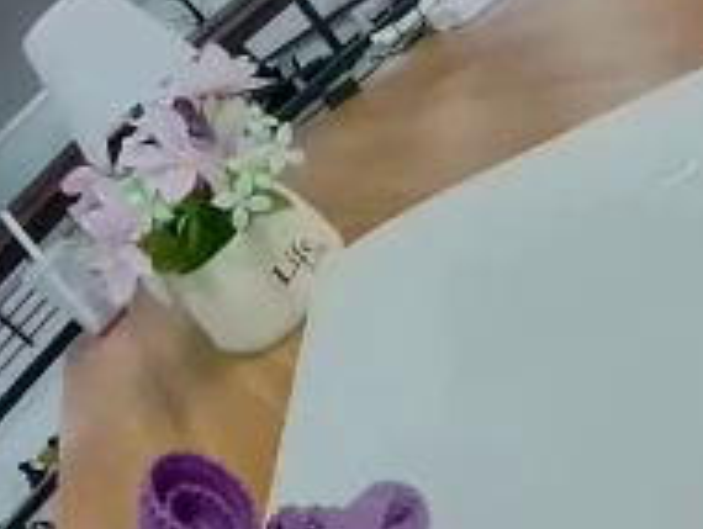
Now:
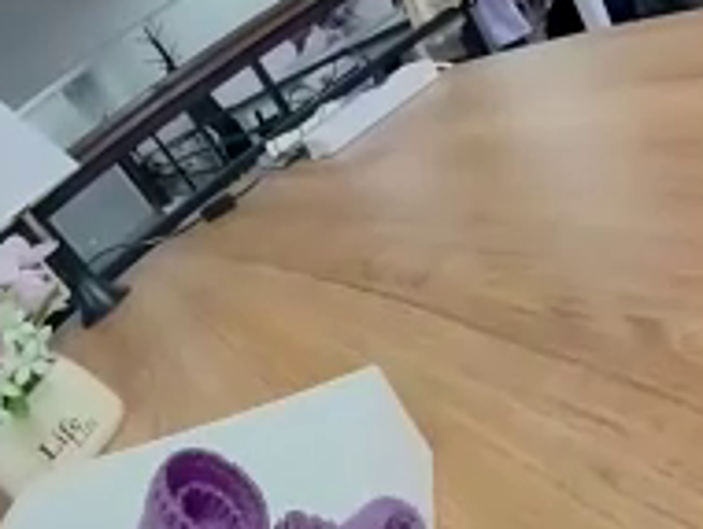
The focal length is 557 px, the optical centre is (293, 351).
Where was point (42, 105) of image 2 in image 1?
hidden
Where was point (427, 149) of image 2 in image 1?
out of view
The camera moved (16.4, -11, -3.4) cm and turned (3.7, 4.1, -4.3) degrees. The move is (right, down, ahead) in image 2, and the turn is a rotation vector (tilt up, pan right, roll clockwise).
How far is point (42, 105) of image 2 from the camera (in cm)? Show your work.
Match in image 1: hidden, so can't triangulate
Estimated depth ≈ 535.2 cm
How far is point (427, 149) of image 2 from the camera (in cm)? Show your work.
Match in image 1: out of view, so can't triangulate
Estimated depth ≈ 56.3 cm
